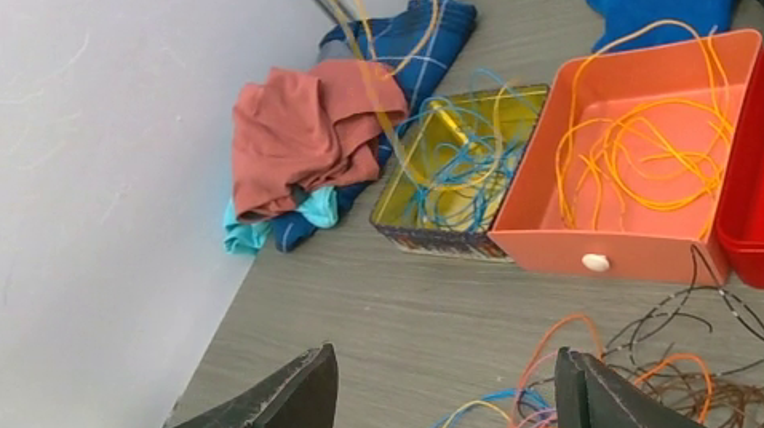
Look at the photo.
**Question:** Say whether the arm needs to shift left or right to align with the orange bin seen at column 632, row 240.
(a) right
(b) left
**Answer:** (a) right

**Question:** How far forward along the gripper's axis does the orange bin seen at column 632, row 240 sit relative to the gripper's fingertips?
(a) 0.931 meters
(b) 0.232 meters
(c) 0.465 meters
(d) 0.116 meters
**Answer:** (b) 0.232 meters

